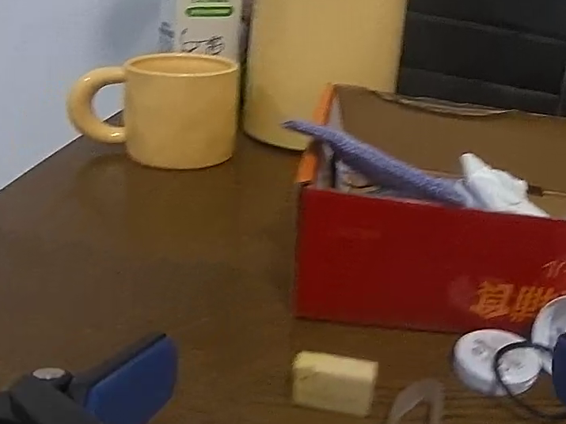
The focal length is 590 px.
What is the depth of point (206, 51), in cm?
58.3
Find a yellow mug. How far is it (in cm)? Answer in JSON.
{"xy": [177, 96], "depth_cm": 42.8}
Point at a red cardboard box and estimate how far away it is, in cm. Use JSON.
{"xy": [379, 261], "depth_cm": 27.1}
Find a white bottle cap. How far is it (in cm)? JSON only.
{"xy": [476, 350], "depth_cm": 26.4}
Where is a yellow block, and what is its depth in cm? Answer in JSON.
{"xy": [327, 382], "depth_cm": 22.2}
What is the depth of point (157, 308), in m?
0.280
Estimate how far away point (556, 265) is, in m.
0.271
